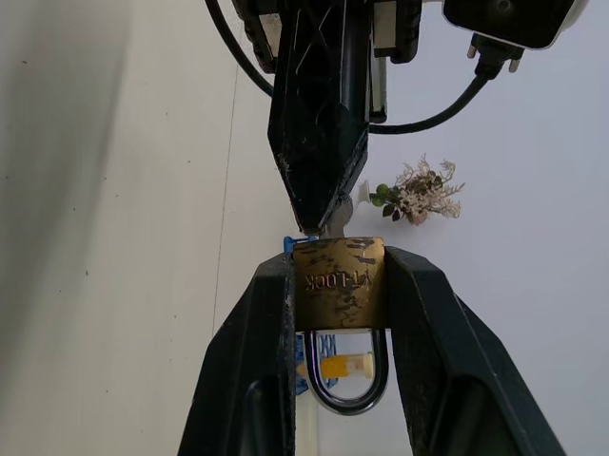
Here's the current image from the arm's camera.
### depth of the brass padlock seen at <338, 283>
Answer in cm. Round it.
Around 9 cm

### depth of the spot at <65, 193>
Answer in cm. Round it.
Around 20 cm

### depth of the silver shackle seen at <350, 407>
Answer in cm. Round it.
Around 10 cm

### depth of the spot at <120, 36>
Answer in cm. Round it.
Around 26 cm

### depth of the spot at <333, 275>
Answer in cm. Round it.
Around 9 cm

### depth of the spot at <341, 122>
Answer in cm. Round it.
Around 9 cm

